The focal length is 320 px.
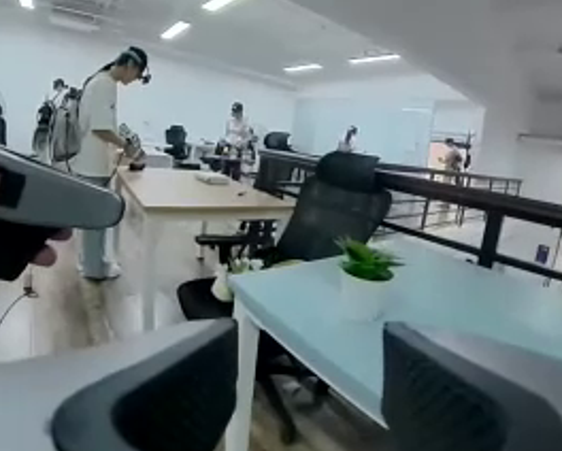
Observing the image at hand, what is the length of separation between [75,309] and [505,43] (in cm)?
641.7

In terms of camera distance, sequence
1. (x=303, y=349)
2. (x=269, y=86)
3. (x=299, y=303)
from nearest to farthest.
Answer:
(x=303, y=349) < (x=299, y=303) < (x=269, y=86)

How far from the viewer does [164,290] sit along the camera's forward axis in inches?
86.10

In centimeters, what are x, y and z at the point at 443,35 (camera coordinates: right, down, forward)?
(185.9, -214.4, 297.1)

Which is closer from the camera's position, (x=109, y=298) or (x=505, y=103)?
(x=109, y=298)

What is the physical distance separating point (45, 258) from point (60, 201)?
0.05m

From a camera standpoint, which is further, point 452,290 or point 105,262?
point 105,262

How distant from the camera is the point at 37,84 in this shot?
4946mm

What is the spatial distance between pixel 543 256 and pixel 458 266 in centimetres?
726.9

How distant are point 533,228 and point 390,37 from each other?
6.11 m

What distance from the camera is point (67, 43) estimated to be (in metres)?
4.98

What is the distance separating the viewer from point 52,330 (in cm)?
148.4

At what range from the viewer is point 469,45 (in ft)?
11.03

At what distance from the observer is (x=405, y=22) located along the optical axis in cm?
255.1

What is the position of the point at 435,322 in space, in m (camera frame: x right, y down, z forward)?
(0.322, 0.215, 0.638)

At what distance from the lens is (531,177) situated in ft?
19.70

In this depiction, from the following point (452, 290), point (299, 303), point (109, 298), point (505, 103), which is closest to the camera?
point (299, 303)

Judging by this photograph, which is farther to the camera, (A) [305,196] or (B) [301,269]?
(A) [305,196]

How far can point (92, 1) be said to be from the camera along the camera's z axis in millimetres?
4757

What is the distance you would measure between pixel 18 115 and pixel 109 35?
7.728ft

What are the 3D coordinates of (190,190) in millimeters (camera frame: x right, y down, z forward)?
(-492, -182, 1714)

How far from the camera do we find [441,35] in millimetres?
2945

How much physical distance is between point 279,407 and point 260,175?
1.46m
